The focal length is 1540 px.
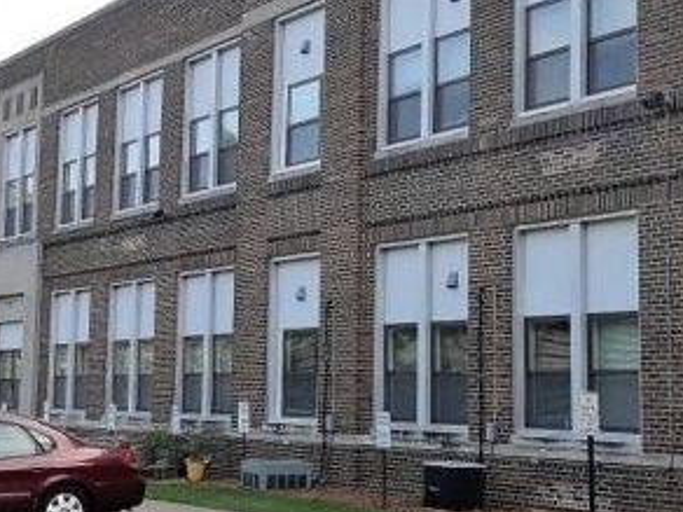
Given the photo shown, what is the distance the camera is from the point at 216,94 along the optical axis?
27793 mm

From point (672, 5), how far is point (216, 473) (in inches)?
488

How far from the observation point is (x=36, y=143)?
35.9 meters

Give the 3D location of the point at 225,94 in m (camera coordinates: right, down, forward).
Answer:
(-2.07, -2.89, 27.54)

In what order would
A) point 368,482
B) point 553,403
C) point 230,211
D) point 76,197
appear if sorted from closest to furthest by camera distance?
point 553,403 < point 368,482 < point 230,211 < point 76,197

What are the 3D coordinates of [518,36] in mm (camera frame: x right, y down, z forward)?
(2266, -2821, 19603)

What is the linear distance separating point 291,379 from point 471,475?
600 cm

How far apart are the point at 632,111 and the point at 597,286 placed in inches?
83.0

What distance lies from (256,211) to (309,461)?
4552 millimetres

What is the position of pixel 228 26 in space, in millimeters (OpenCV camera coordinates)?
(-2021, -4086, 27360)

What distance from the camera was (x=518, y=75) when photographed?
19556 mm

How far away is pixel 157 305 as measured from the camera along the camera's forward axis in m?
28.9

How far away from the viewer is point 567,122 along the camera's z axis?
60.5ft

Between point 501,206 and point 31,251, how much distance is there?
17.8 m

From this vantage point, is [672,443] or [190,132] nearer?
[672,443]

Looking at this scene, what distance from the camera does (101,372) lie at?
102ft

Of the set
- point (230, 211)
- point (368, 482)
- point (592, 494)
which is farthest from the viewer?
point (230, 211)

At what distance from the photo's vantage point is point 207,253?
2735 cm

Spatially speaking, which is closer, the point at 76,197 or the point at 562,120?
the point at 562,120

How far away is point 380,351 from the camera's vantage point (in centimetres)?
2219

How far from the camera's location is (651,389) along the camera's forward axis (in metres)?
16.8

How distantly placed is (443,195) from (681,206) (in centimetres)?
471

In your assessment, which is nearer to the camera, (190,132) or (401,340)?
(401,340)
